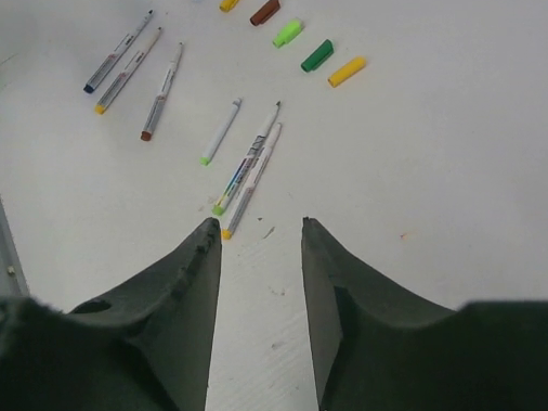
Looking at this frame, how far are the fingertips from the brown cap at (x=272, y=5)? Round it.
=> approximately 40 cm
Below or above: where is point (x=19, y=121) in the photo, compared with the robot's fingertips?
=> above
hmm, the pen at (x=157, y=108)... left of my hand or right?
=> left
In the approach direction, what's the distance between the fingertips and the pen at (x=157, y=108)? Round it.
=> approximately 27 cm
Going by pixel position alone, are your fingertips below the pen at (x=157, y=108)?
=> yes
